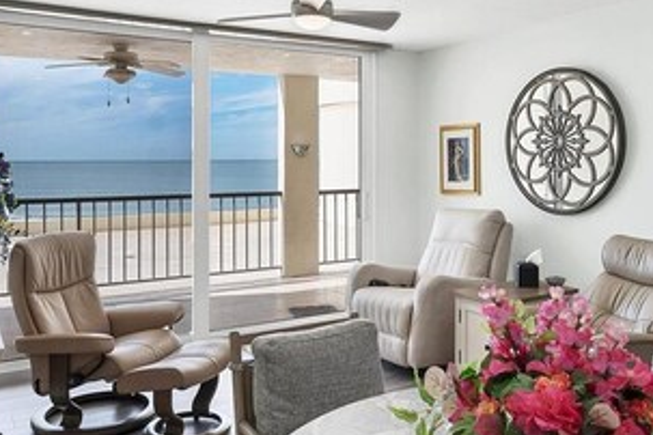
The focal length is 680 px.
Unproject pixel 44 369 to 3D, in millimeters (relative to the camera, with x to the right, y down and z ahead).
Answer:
(-1329, 712, 3475)

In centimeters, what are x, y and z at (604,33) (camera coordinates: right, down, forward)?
(181, -120, 421)

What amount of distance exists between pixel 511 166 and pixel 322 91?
3.14 meters

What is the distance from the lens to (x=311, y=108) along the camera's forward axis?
720cm

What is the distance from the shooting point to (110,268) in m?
6.85

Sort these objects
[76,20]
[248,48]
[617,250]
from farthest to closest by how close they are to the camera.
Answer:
[248,48]
[76,20]
[617,250]

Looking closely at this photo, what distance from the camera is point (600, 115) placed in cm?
425

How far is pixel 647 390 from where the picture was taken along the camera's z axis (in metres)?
1.17

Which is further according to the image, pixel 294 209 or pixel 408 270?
pixel 294 209

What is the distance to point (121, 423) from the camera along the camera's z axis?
3.71m

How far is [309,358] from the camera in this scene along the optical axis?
2.18 m

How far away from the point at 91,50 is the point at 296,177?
255 cm

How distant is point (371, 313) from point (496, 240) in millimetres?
1008

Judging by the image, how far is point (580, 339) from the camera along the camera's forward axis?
121cm

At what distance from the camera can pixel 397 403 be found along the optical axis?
1937mm

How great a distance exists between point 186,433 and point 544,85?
10.5 ft

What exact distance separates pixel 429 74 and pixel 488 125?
871 millimetres

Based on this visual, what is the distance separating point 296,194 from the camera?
7246mm

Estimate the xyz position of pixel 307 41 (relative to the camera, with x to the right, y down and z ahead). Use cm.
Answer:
(-14, -139, 531)

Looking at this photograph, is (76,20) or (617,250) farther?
(76,20)

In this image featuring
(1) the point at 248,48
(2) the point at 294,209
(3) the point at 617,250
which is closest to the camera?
(3) the point at 617,250

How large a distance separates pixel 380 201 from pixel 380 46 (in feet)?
4.33

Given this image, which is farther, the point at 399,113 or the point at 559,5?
the point at 399,113
